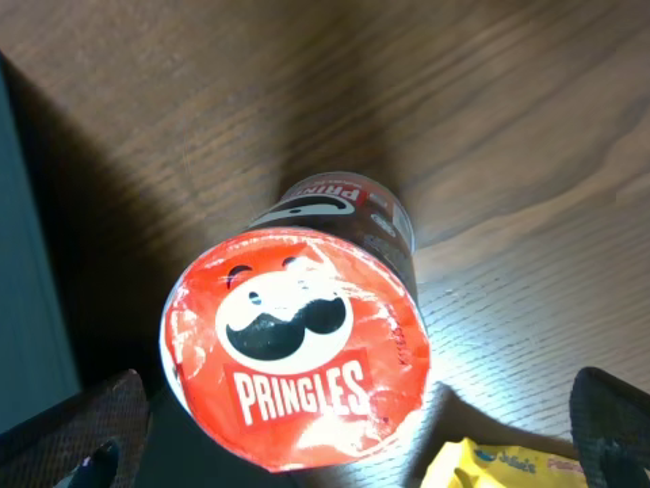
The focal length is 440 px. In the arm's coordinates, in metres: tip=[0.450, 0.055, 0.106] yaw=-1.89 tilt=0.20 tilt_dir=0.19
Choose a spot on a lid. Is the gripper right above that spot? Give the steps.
Lid: pixel (294, 340)
Where the gripper would land: (357, 367)
Offset right in the image ~ -0.016 m
Offset up in the image ~ 0.006 m
Image right, in the arm's axes = (cos(yaw), sin(yaw)) = (cos(-1.89), sin(-1.89)) = (-0.314, -0.949)
Image up, in the arm's axes = (-sin(yaw), cos(yaw)) = (0.949, -0.314)
Move = offset right * image right + offset up * image up = -0.016 * (-0.314, -0.949) + 0.006 * (0.949, -0.314) = (0.011, 0.013) m
New position = tip + move = (0.450, 0.055) + (0.011, 0.013) = (0.461, 0.068) m
Distance to move = sqrt(0.011**2 + 0.013**2) = 0.017 m
Lined up (within 0.02 m)? 0.017 < 0.02, so yes
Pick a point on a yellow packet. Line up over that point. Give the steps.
Yellow packet: pixel (469, 465)
Where the gripper would land: (357, 367)
Offset right in the image ~ 0.047 m
Offset up in the image ~ -0.099 m
Image right, in the arm's axes = (cos(yaw), sin(yaw)) = (cos(-1.89), sin(-1.89)) = (-0.314, -0.949)
Image up, in the arm's axes = (-sin(yaw), cos(yaw)) = (0.949, -0.314)
Move = offset right * image right + offset up * image up = 0.047 * (-0.314, -0.949) + (-0.099) * (0.949, -0.314) = (-0.109, -0.014) m
New position = tip + move = (0.450, 0.055) + (-0.109, -0.014) = (0.341, 0.041) m
Distance to move = sqrt((-0.109)**2 + (-0.014)**2) = 0.110 m
Lined up to begin with (within 0.02 m)? 0.110 >= 0.02, so no
